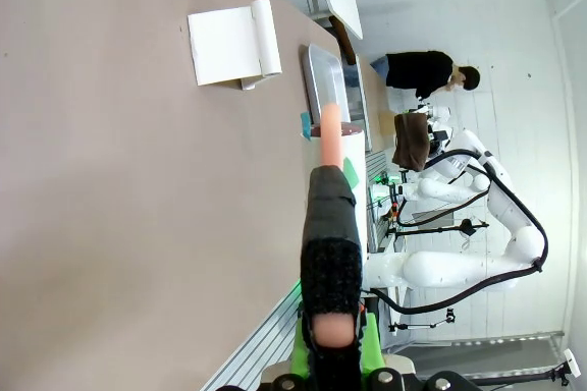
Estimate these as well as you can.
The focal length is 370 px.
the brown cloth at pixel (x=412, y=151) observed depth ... 0.913 m
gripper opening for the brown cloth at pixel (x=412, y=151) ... 0.087 m
